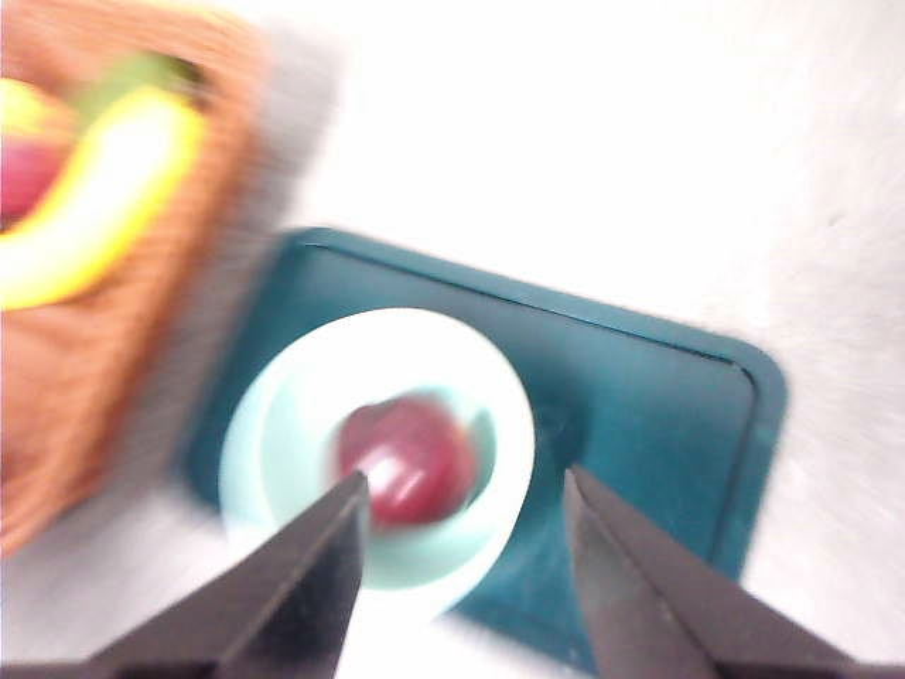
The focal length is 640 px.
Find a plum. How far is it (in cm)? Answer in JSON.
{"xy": [413, 453], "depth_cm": 24.3}
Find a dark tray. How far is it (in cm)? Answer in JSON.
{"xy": [665, 406], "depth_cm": 28.9}
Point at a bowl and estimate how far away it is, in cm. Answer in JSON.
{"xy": [372, 357], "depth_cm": 27.9}
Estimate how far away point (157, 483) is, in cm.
32.9
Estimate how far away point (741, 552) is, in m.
0.26
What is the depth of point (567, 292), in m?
0.32
